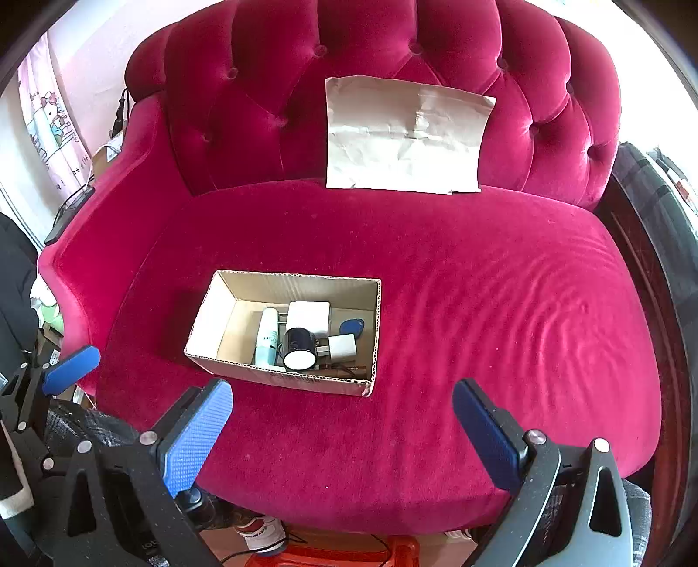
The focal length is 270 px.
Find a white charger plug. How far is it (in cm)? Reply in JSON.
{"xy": [307, 316], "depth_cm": 31.5}
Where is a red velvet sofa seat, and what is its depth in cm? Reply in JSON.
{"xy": [480, 305], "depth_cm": 33.2}
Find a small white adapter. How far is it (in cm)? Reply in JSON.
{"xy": [343, 346], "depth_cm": 28.9}
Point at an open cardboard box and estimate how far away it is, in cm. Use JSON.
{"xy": [210, 321], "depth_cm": 30.4}
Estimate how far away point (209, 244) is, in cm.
43.3
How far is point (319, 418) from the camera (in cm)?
28.0
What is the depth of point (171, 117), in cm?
41.3
